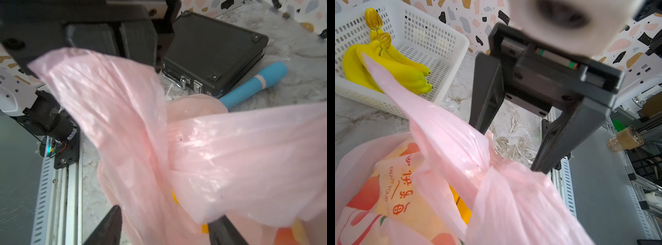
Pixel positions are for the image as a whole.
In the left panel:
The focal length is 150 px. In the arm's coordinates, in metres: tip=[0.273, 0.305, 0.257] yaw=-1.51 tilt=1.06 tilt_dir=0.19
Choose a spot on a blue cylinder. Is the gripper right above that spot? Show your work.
Blue cylinder: at (256, 83)
Spot straight below the gripper: (194, 227)
Gap right in the image ~ 0.171 m
Gap up in the image ~ 0.264 m
Image right, in the arm's axes = (cos(yaw), sin(yaw)) = (cos(-1.51), sin(-1.51)) = (0.061, -0.998)
Image up, in the arm's axes = (-sin(yaw), cos(yaw)) = (0.998, 0.061)
Move = gap right * image right + gap up * image up = 0.171 * (0.061, -0.998) + 0.264 * (0.998, 0.061) = (0.274, -0.155) m
Target = tip + move = (0.273, 0.305) + (0.274, -0.155) = (0.547, 0.150) m
Distance to move = sqrt(0.274**2 + (-0.155)**2) = 0.315 m
Lined up (within 0.02 m)? 0.315 >= 0.02, so no
